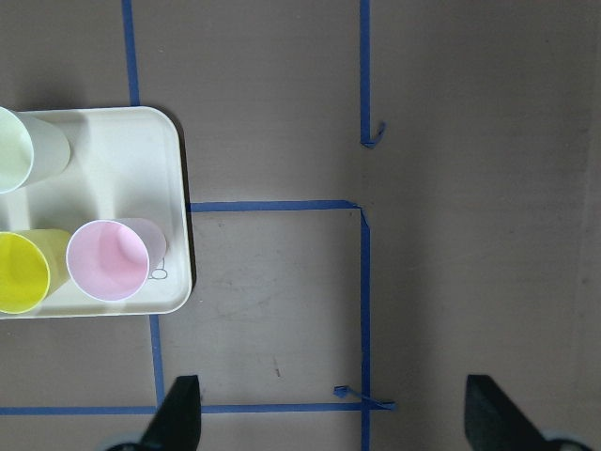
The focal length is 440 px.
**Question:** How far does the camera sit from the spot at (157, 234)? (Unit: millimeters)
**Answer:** 453mm.

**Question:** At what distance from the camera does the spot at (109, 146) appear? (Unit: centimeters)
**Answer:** 45.9cm.

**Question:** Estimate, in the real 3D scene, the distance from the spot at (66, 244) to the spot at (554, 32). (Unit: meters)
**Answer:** 0.544m.

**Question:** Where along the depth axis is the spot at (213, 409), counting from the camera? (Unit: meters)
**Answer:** 0.514m.

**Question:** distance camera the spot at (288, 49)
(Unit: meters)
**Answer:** 0.444m.

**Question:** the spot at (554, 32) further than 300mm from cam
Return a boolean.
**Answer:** True

